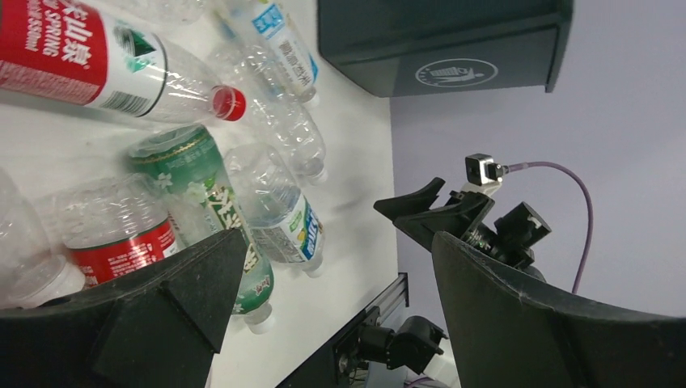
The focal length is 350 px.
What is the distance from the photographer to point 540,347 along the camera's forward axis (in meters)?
0.063

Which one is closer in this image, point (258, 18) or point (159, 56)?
point (159, 56)

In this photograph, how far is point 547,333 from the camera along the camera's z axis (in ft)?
0.201

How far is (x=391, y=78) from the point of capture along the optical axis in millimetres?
626

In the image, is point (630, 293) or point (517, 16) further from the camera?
point (630, 293)

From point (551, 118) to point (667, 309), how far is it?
1.477 feet

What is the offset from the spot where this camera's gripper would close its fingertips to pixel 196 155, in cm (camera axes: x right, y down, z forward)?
(-11.2, -5.0, 12.2)

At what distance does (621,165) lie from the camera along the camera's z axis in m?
0.709

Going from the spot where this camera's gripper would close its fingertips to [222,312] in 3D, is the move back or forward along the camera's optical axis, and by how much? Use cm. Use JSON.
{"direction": "back", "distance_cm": 2.5}

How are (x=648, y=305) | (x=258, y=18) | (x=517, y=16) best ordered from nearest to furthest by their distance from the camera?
(x=258, y=18) < (x=517, y=16) < (x=648, y=305)

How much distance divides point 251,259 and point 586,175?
28.90 inches

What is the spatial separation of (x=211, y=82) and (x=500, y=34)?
36.4cm

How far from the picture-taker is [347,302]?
2.082 feet

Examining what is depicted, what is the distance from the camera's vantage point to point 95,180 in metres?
0.258

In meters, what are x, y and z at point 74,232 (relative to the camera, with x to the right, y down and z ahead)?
(-0.172, 0.021, 0.217)

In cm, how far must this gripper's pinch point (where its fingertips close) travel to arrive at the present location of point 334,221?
44.9

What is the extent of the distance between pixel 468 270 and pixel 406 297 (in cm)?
88.3

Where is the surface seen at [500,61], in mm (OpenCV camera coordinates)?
(227, -204, 519)

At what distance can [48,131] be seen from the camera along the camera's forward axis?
0.775 feet

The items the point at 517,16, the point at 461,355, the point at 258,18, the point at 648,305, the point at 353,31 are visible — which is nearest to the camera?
the point at 461,355

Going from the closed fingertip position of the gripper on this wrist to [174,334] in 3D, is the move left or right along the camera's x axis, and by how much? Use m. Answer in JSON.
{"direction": "left", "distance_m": 0.041}

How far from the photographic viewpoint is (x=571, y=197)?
0.756 m

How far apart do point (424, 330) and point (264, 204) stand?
39.0 cm

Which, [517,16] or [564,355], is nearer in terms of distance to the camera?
[564,355]

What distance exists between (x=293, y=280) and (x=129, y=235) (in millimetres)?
283

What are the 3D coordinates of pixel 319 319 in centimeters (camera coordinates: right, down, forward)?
(-4.5, 19.0, 54.8)

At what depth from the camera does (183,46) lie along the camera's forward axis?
0.332 m
